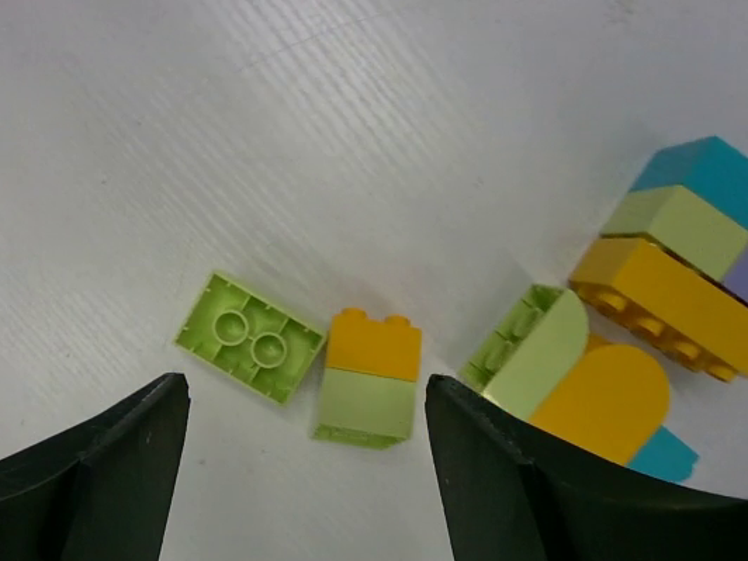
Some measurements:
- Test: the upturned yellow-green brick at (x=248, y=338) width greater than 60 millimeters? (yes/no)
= no
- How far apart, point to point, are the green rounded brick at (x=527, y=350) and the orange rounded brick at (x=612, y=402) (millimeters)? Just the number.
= 35
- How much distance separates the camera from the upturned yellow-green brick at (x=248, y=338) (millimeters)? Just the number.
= 198
